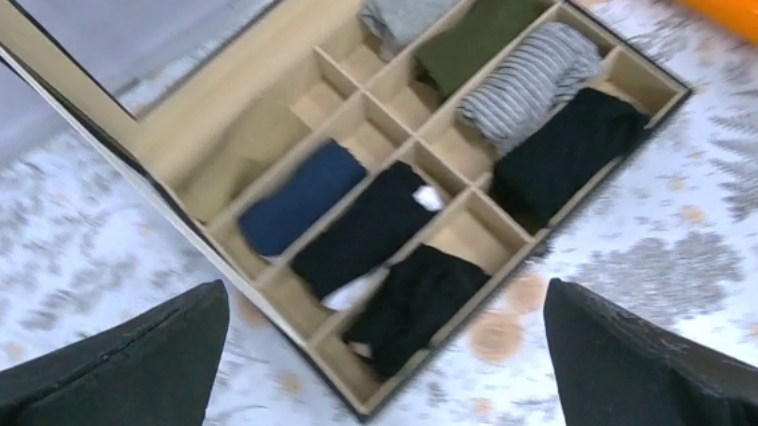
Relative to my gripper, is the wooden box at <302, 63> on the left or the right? left
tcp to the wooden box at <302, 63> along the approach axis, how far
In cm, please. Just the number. 31.7
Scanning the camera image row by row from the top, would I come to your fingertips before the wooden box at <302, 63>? no
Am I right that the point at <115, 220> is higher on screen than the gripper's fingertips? yes
